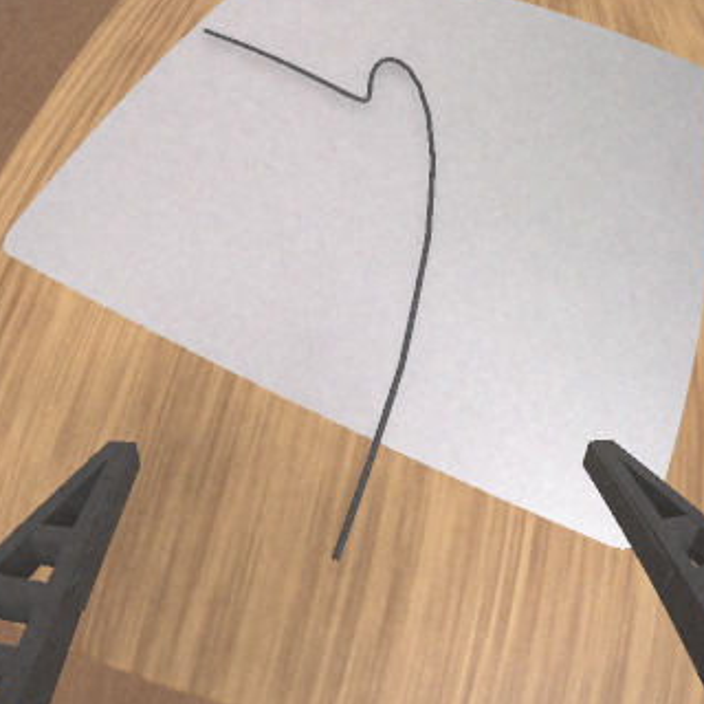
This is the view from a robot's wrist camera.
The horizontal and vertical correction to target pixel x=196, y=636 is 5.2 cm left and 13.4 cm down.
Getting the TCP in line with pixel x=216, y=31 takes 7.6 cm left and 9.8 cm up.
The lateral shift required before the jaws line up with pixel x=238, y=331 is 4.2 cm left.
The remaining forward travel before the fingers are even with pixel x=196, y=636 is 6.0 cm.
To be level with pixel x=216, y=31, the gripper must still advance 34.1 cm.
